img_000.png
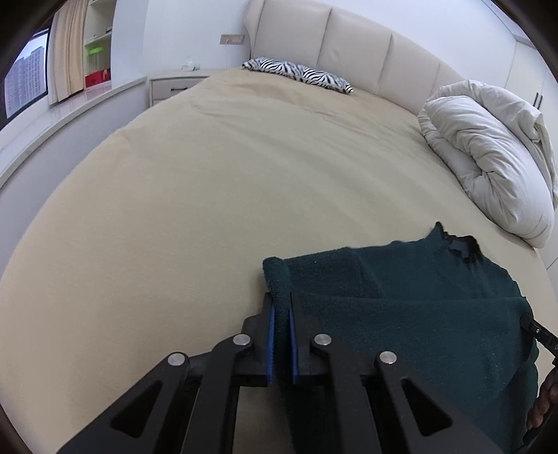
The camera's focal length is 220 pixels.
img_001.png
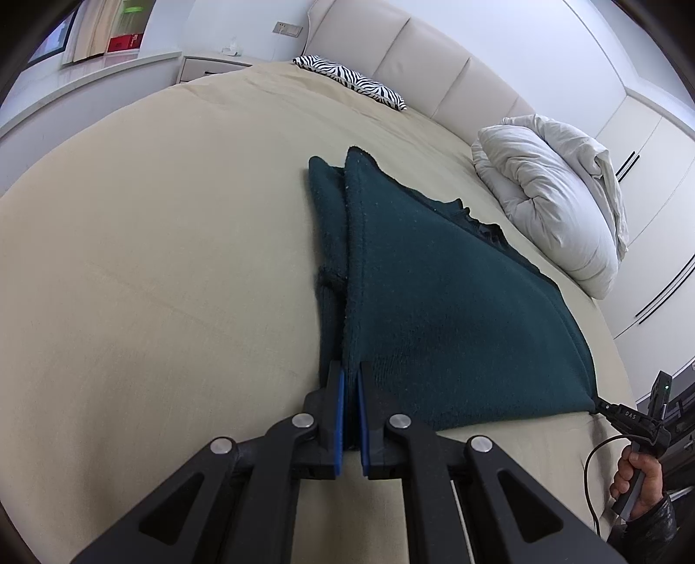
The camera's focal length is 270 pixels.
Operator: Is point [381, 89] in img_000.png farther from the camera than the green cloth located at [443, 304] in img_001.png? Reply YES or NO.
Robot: YES
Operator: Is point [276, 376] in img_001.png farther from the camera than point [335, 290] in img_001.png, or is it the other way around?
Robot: point [335, 290] in img_001.png
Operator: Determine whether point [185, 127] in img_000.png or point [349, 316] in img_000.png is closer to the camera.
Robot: point [349, 316] in img_000.png
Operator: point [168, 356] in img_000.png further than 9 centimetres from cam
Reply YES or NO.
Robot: NO
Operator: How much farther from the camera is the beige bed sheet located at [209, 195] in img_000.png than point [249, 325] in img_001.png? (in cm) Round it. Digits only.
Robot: 7
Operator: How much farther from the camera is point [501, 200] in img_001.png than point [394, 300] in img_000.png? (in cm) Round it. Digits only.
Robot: 55
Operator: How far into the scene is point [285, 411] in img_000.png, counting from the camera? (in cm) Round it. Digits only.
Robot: 9
